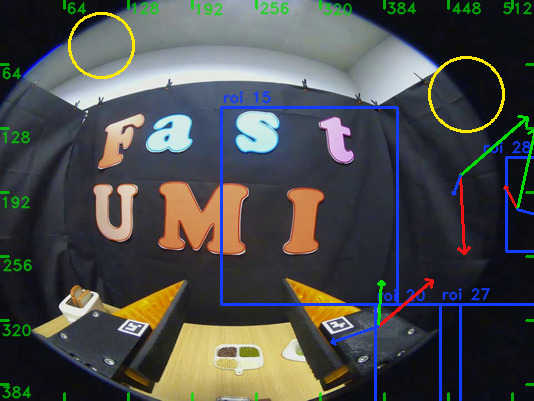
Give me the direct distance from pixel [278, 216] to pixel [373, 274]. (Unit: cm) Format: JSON {"answer_cm": 63.6}
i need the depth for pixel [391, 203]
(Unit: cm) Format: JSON {"answer_cm": 79.3}
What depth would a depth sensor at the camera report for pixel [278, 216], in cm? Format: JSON {"answer_cm": 70.1}
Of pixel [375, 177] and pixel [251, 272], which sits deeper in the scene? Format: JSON {"answer": "pixel [375, 177]"}
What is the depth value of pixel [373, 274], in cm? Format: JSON {"answer_cm": 75.7}
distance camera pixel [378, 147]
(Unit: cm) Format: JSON {"answer_cm": 81.0}
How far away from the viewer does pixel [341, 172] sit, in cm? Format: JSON {"answer_cm": 76.0}
